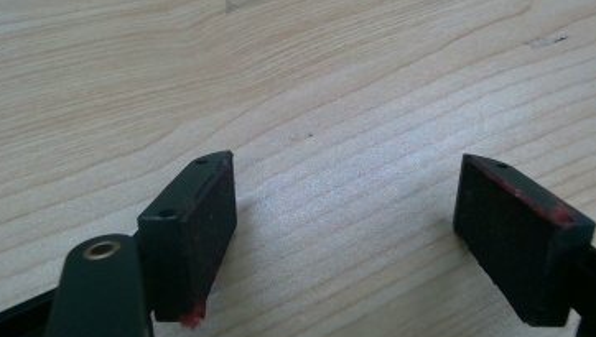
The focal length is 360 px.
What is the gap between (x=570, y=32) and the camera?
0.143 m

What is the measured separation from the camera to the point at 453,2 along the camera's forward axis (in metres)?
0.152

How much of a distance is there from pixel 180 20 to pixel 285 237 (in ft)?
0.344

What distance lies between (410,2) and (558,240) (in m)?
0.126

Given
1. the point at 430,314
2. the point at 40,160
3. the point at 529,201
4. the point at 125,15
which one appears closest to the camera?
the point at 529,201

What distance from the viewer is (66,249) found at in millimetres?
106

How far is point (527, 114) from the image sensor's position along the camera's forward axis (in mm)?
124

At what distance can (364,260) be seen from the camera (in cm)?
10.2

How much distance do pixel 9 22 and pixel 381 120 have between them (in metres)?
0.160

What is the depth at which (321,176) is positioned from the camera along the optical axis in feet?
0.375

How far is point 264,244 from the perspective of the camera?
0.105 m

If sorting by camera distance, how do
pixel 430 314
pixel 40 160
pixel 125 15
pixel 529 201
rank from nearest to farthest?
pixel 529 201 → pixel 430 314 → pixel 40 160 → pixel 125 15

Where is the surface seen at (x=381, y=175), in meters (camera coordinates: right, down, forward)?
(0.027, 0.002, 0.114)

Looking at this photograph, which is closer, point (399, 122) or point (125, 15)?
point (399, 122)

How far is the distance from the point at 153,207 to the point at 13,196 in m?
0.078

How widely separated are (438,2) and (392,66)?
0.046 meters

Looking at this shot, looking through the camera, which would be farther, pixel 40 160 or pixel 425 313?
pixel 40 160

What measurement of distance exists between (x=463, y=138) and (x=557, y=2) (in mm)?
93

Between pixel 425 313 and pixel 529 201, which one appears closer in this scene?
pixel 529 201

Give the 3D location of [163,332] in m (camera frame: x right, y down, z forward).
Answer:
(-0.032, 0.040, 0.087)

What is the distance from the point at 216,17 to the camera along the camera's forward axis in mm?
151

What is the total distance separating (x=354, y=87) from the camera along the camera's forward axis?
0.131 metres

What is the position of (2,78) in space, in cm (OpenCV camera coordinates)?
(-11.2, -3.4, 13.7)
